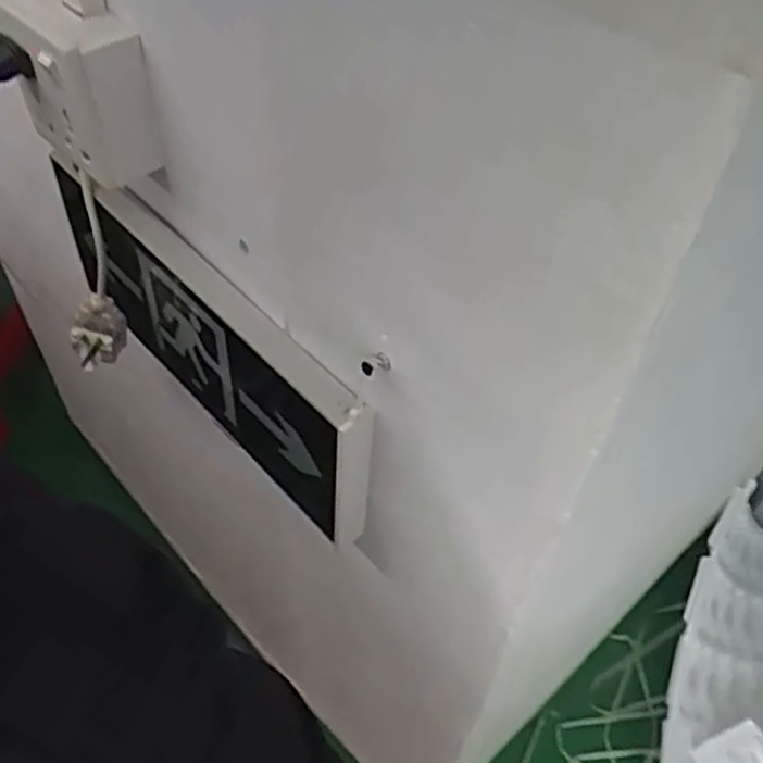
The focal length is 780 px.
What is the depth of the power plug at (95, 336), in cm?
57.9
